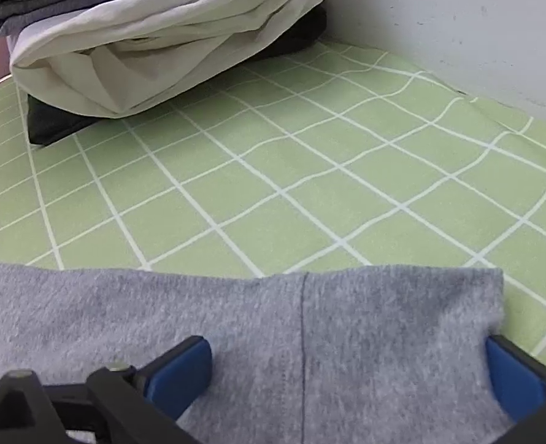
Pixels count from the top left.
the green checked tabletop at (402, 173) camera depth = 23.5 cm
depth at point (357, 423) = 13.0 cm
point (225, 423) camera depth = 13.9 cm
